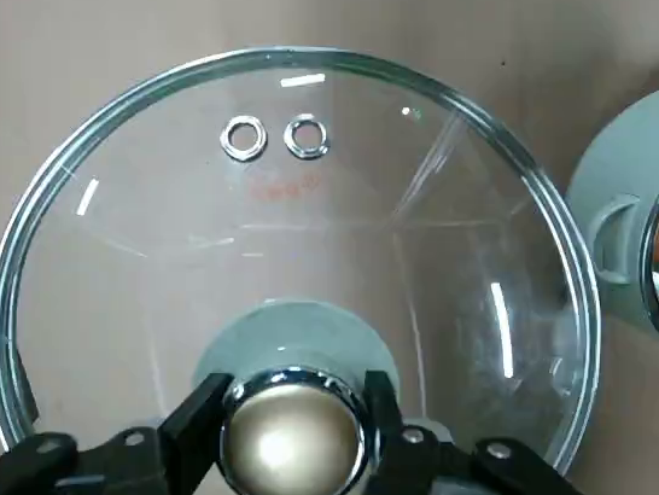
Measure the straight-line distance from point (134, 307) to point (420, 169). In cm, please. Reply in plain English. Roughly 15.7 cm in a straight line.
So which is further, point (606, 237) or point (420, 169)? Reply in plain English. Point (606, 237) is further.
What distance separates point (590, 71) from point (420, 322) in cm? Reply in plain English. I'd say 36.2 cm.
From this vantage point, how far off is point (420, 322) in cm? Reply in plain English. The depth is 24.1 cm.
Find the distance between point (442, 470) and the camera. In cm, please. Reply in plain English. 9.7 cm or so.
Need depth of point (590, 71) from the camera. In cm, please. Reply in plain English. Roughly 45.2 cm from the viewpoint.
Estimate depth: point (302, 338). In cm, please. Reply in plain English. 14.9 cm from the camera.
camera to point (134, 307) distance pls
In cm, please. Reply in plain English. I'd say 23.7 cm.
